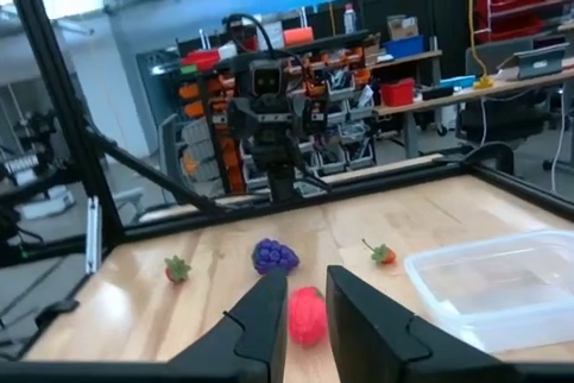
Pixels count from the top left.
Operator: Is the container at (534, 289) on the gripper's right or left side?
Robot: Right.
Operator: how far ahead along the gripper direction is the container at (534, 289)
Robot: 0.248 m.
